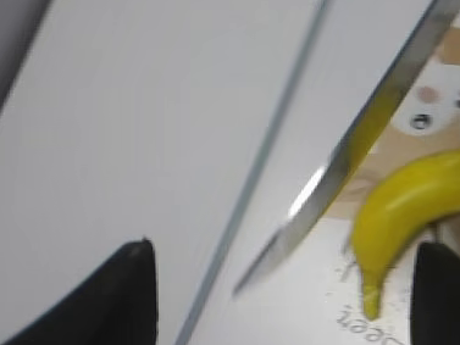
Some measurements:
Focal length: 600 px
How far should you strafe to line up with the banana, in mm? Roughly 88 mm to the right.
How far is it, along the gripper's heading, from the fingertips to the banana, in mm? Roughly 192 mm.
